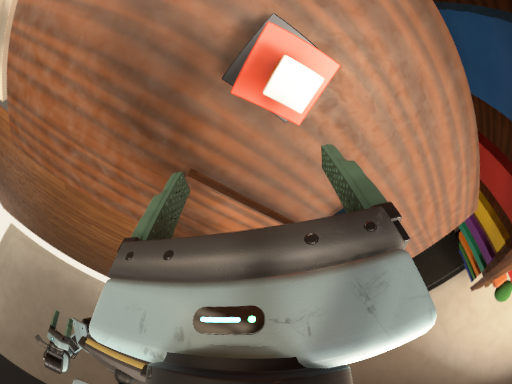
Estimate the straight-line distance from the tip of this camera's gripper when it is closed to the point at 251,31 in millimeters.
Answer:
196

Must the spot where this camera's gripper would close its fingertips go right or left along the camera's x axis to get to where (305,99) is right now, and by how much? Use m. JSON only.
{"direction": "right", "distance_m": 0.047}

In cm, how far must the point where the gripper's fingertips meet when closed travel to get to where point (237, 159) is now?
19.5

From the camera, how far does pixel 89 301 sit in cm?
326.7

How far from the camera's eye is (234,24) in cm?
18.9

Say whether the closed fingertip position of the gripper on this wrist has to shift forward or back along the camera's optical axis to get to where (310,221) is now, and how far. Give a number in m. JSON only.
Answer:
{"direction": "back", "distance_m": 0.087}

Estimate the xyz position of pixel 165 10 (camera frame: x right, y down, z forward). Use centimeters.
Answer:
(-12.1, -24.3, 16.3)

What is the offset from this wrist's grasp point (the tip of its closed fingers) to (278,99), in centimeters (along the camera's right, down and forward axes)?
(2.3, -6.1, 0.4)

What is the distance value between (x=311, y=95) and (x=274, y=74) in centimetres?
3.7

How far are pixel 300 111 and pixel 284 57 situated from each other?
0.051 meters

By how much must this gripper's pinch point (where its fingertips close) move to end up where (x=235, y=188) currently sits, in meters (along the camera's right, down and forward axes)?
(-0.037, 0.011, 0.237)

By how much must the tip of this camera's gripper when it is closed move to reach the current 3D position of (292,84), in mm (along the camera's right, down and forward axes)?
(34, -71, -6)

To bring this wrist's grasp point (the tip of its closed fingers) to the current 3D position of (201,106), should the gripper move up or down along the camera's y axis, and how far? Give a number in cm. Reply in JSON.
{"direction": "up", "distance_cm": 11.1}

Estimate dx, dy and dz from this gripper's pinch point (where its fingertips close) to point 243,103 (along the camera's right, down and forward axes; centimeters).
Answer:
(-1.5, -11.2, 11.9)

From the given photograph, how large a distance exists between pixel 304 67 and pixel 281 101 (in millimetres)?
36

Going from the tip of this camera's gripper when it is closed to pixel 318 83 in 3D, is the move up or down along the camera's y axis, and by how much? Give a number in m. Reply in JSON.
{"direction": "up", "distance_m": 0.073}

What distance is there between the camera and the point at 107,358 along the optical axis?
303 millimetres

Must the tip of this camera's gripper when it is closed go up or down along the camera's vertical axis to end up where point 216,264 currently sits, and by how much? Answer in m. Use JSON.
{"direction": "down", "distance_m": 0.041}

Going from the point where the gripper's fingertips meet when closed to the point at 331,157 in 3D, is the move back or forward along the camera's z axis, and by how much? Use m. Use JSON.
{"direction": "back", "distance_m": 0.029}

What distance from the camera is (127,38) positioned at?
7.12 inches
